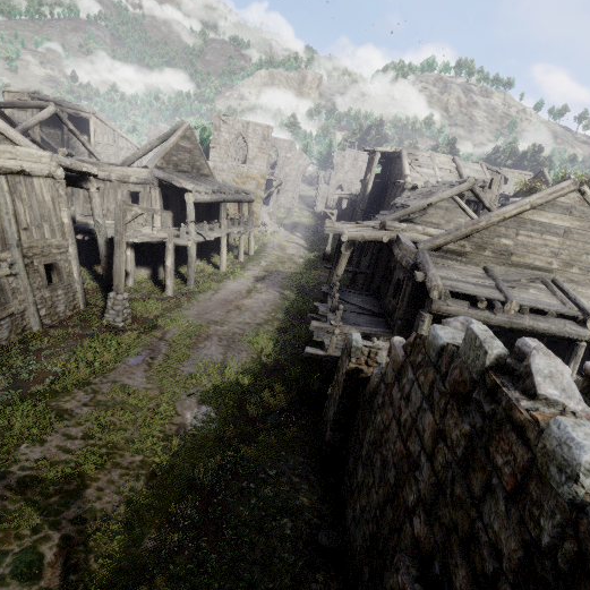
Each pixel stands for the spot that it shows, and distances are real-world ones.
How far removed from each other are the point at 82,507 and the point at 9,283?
835 centimetres

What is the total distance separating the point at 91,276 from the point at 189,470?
49.2ft

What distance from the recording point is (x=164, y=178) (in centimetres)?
1986

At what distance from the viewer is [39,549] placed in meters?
5.98

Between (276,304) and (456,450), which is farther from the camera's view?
(276,304)

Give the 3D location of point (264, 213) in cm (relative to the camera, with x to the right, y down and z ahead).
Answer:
(-368, -1007, 4527)

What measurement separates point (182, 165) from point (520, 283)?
20.3 meters

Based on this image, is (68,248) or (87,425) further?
(68,248)

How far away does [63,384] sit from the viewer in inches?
397

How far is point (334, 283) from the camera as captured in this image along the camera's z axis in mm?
17094

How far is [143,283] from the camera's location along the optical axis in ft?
65.0

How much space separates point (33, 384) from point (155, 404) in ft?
11.3

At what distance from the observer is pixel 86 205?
21.0m

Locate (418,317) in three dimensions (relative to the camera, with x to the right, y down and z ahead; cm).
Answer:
(363, 67, 1041)

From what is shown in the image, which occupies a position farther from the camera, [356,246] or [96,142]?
[96,142]

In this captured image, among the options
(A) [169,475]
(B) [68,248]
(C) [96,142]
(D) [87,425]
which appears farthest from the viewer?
(C) [96,142]

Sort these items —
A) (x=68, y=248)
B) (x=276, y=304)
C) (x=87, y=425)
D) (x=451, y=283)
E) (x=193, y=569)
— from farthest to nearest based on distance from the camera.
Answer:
(x=276, y=304) > (x=68, y=248) > (x=451, y=283) > (x=87, y=425) > (x=193, y=569)

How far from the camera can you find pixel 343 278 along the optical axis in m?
29.1

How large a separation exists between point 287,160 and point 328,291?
165ft

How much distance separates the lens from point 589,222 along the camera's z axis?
11347 mm

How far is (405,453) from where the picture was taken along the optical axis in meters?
4.55

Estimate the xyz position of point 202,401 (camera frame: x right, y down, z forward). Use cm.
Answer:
(-259, 301, 1031)

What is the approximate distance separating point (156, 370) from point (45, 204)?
278 inches
